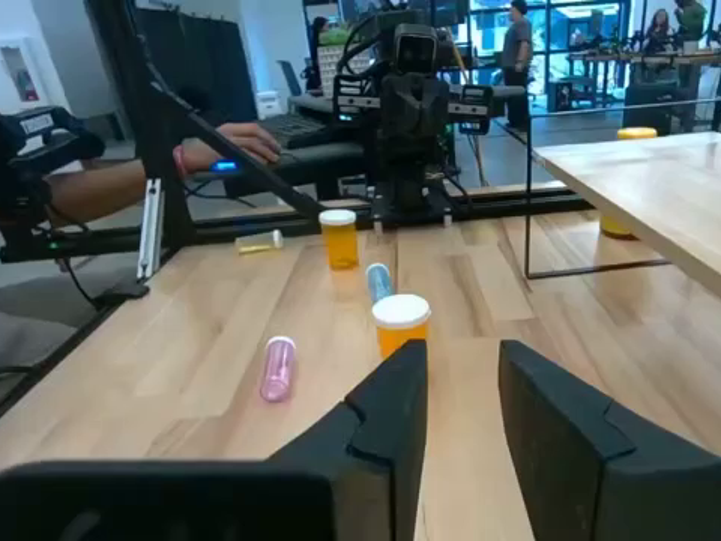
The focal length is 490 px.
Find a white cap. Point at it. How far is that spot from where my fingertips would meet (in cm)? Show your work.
Where the fingertips would meet: at (469, 355), depth: about 10.9 cm
White cap: at (400, 313), depth: about 37.3 cm
Forward = object depth - fingertip depth = 37.3 - 10.9 = 26.4 cm
Right of the fingertips: about -2.7 cm
Down from the fingertips: about 1.2 cm
Distance = sqrt(forward^2 + right^2 + down^2) = sqrt(26.4^2 + (-2.7)^2 + 1.2^2) = 26.6 cm
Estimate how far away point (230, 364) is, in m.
0.448
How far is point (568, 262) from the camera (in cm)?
59.2
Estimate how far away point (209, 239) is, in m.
0.754
